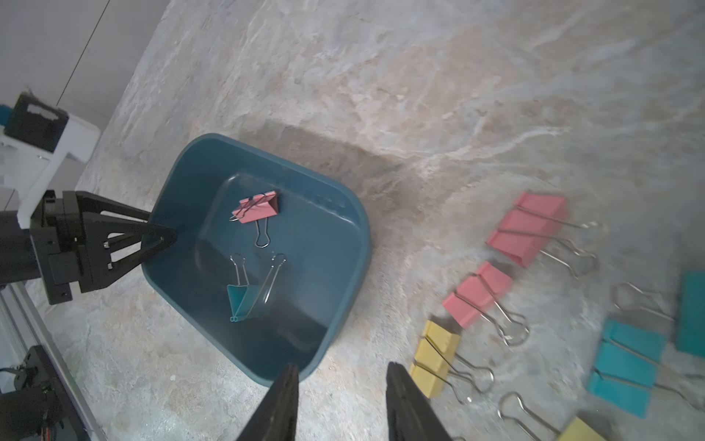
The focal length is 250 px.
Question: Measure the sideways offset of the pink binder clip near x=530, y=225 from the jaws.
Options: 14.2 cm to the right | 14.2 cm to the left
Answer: 14.2 cm to the right

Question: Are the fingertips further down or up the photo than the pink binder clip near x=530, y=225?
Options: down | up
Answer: down

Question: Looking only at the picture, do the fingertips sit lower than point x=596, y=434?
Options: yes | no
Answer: no

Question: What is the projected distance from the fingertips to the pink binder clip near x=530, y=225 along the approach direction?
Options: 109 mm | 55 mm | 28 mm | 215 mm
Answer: 109 mm

